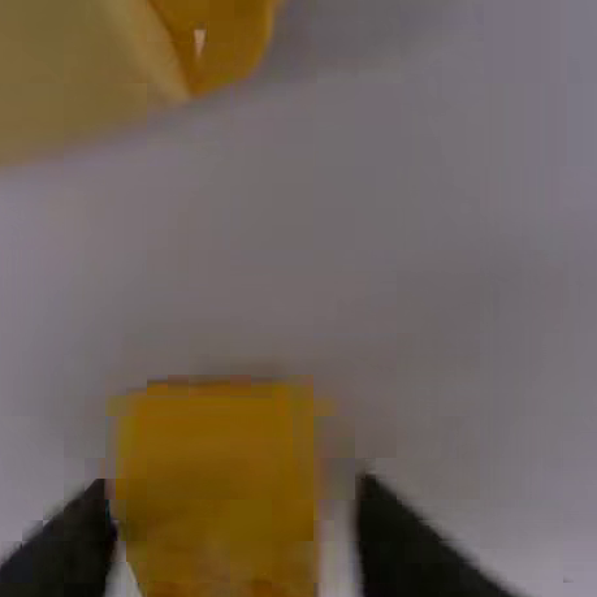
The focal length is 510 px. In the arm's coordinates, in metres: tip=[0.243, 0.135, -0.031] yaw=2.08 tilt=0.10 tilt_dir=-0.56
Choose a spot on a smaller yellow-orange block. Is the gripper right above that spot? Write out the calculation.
Smaller yellow-orange block: pixel (220, 461)
Going straight down, the gripper lands at: (235, 505)
Gap right in the picture ≈ -0.002 m
Gap up in the picture ≈ 0.022 m
Picture right, in the arm's axes = (cos(yaw), sin(yaw)) = (cos(2.08), sin(2.08)) = (-0.487, 0.873)
Picture up, in the arm's axes = (-sin(yaw), cos(yaw)) = (-0.873, -0.487)
Move = gap right × picture right + gap up × picture up = -0.002 × (-0.487, 0.873) + 0.022 × (-0.873, -0.487) = (-0.018, -0.012) m
Goal = tip + move = (0.243, 0.135) + (-0.018, -0.012) = (0.225, 0.123) m
Distance to move = √((-0.018)² + (-0.012)²) = 0.022 m
Lined up (within 0.02 m)? 0.022 ≥ 0.02, so no
